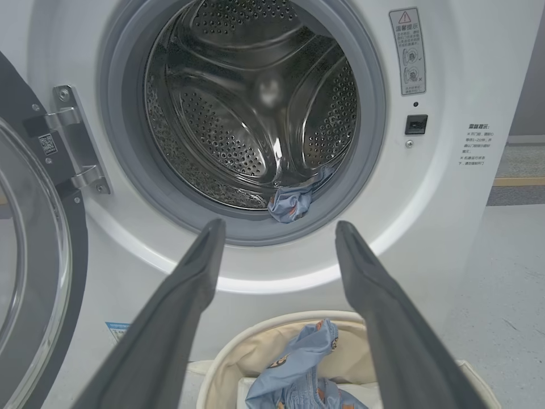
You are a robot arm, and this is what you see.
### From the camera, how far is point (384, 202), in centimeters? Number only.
35.0

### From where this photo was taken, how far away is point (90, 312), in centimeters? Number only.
51.0

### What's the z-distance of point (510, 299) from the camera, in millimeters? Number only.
648

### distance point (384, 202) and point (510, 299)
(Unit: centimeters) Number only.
59.3

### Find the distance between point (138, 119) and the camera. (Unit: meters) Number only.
0.366

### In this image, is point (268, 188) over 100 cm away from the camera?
No.

